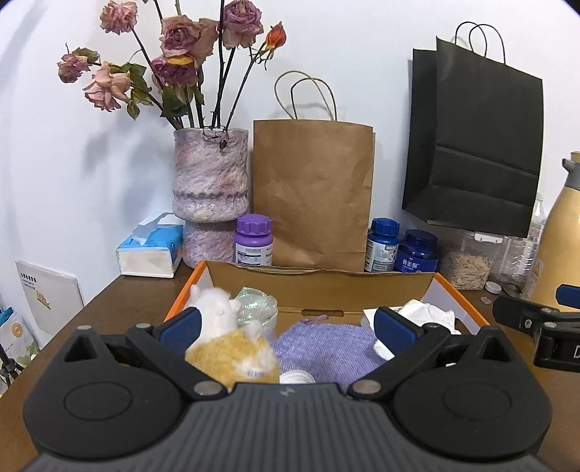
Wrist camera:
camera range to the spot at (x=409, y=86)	41 cm
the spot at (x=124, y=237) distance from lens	57 cm
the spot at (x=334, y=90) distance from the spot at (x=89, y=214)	64 cm
